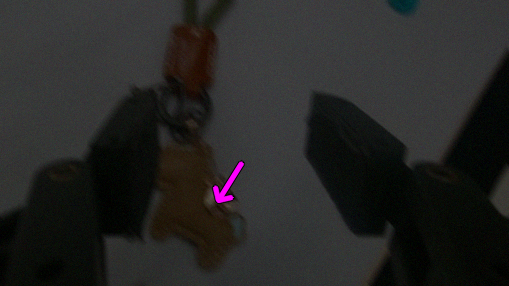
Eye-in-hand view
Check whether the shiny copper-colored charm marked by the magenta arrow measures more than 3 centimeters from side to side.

nope

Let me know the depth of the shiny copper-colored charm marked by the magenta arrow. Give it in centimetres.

14.9

